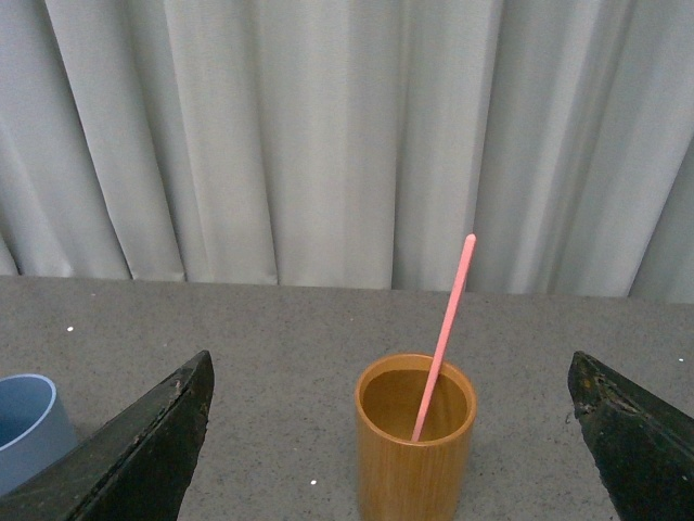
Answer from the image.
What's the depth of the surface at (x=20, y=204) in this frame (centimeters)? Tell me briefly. Depth: 62.1 centimetres.
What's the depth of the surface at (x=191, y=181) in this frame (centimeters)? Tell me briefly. Depth: 57.9 centimetres.
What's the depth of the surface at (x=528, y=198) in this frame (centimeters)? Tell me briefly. Depth: 58.2 centimetres.
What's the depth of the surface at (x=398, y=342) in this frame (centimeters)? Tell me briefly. Depth: 53.1 centimetres.
